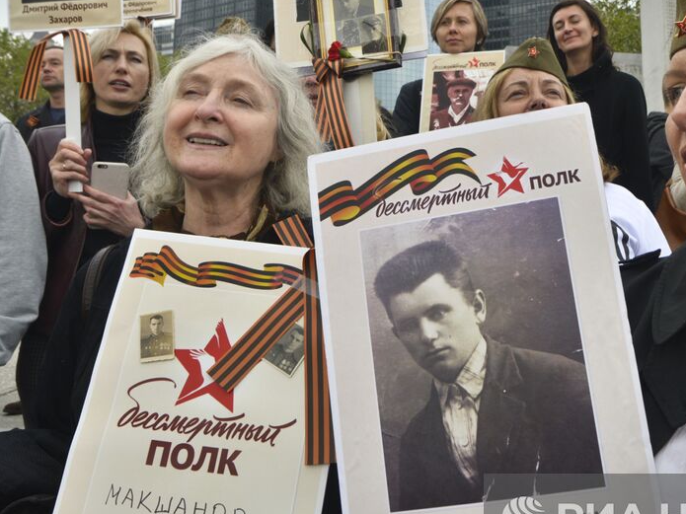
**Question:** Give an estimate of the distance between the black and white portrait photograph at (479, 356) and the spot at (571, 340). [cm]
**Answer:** 9.2

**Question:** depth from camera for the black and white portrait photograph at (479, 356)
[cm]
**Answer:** 95.3

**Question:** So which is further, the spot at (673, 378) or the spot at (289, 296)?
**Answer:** spot at (289, 296)

